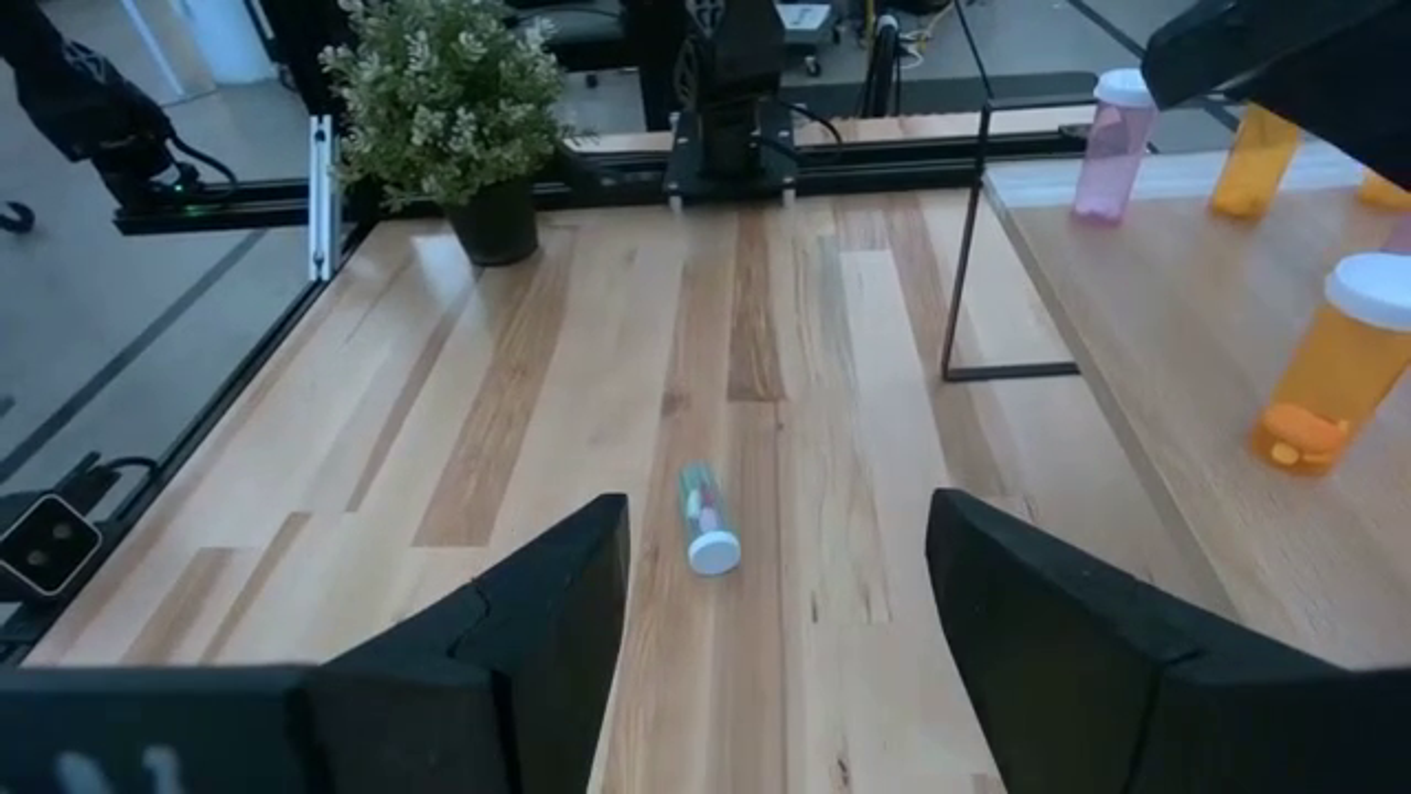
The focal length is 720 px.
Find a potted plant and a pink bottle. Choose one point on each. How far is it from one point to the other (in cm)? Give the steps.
Potted plant: at (448, 80), depth ≈ 49.8 cm
Pink bottle: at (1125, 120), depth ≈ 29.8 cm
Difference across the image ≈ 37.5 cm
Depth difference = 49.8 − 29.8 = 20.0 cm
Distance = √(difference across the image² + depth difference²) = √(37.5² + 20.0²) = 42.5 cm
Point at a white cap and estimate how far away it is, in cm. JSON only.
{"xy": [1370, 279], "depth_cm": 18.3}
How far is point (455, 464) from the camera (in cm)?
45.7
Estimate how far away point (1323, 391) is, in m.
0.200
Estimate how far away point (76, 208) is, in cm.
289.1
